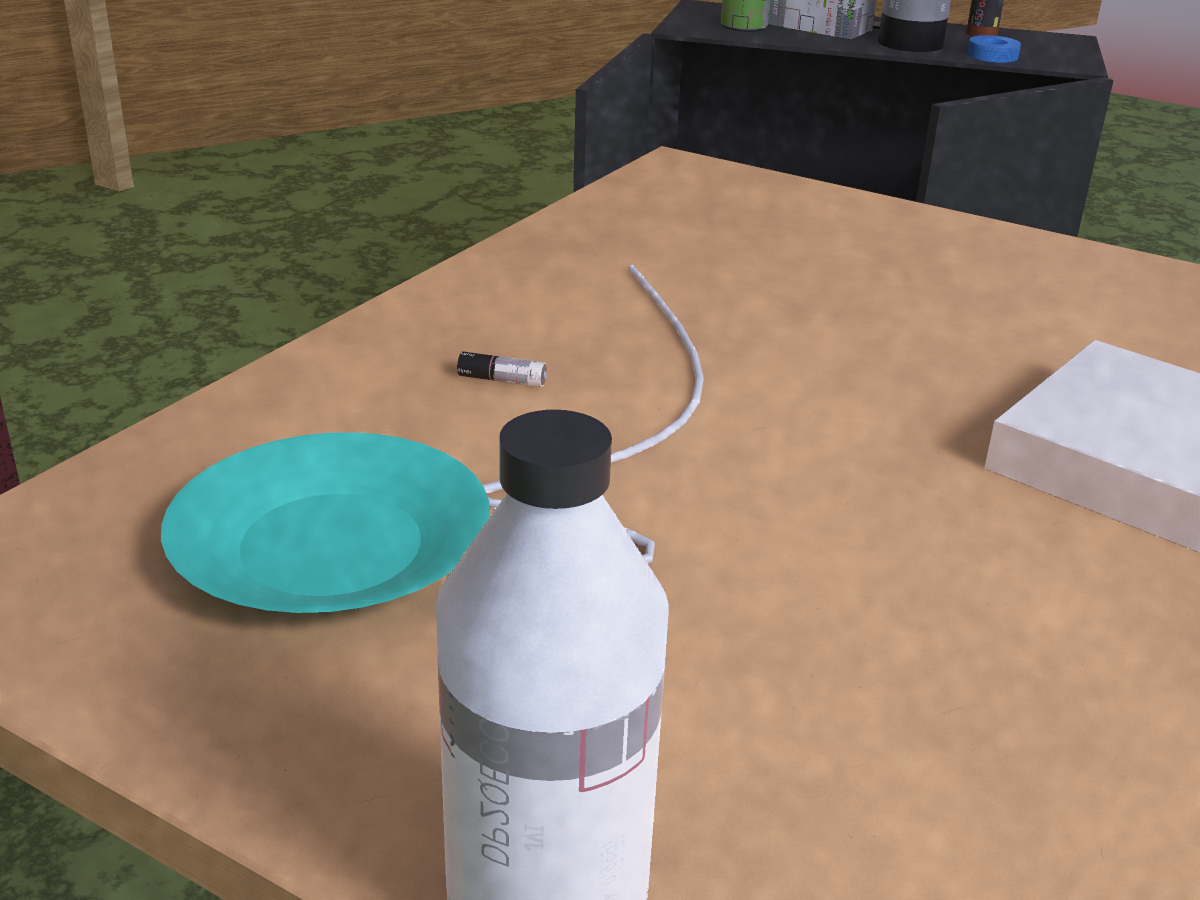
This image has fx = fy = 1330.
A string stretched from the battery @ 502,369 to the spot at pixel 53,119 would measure 344.0 cm.
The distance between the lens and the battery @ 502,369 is 75.9 cm.
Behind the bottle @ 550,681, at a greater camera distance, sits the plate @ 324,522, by 27.8 cm.
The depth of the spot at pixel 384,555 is 61.1 cm.
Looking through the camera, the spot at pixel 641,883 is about 42.1 cm away.
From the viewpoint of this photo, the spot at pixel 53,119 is 373.6 cm away.
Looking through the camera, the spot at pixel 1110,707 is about 54.3 cm away.
